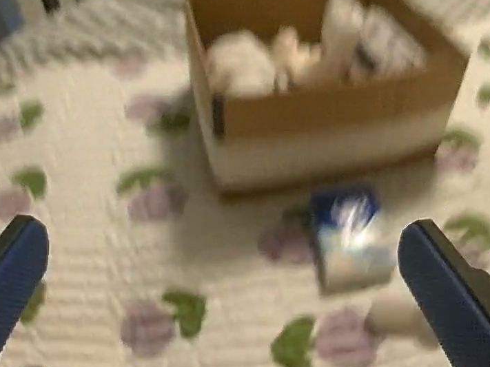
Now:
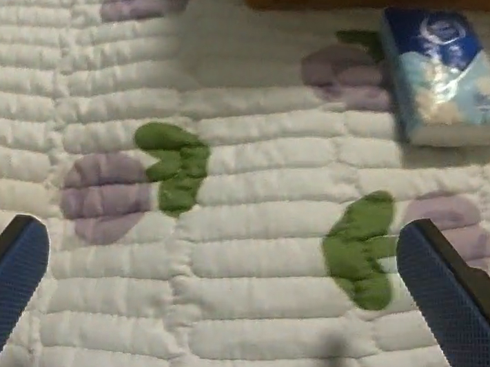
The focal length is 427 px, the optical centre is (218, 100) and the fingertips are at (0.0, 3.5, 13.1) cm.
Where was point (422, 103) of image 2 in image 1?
[328, 261]
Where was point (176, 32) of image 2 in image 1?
[179, 227]
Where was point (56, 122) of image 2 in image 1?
[112, 289]
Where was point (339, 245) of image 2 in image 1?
[280, 347]
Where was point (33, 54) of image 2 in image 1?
[90, 246]
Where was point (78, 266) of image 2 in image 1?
out of view
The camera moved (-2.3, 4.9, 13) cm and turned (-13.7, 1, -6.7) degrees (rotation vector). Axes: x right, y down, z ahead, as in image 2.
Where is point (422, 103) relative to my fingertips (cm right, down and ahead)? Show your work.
In image 1: (328, 261)
Lens distortion: large, but it has little effect on this depth
With the camera's turn undone = (328, 261) rotated by (13.7, -1, 6.7) degrees = (301, 162)
Disparity in x = 301 - 422 = -121 px
Pixels from centre = 301 - 218 = 83 px
Depth = (focal length · move right - pixels from centre · move ahead) / disparity = (427 · (-2.3) - 83 · 13) / (-121) = (-982.1 - 1079) / (-121) = -2061.1 / (-121) = 17.0 cm
Right of the camera ≈ 8.8 cm
Down from the camera ≈ 0.1 cm
Offset = (right, down, depth) - fingertips = (8.8, 0.1, 17.0) - (0.0, 3.5, 13.1) = (8.8, -3.4, 3.9) cm
Between the fingers? no
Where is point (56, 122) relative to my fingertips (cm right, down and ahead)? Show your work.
In image 1: (112, 289)
Lens distortion: too large to triangulate
Depth ≈ 18.4 cm
Right of the camera ≈ -7.4 cm
Down from the camera ≈ 1.0 cm
Offset = (right, down, depth) - fingertips = (-7.4, 1.0, 18.4) - (0.0, 3.5, 13.1) = (-7.4, -2.5, 5.3) cm
Between the fingers? no
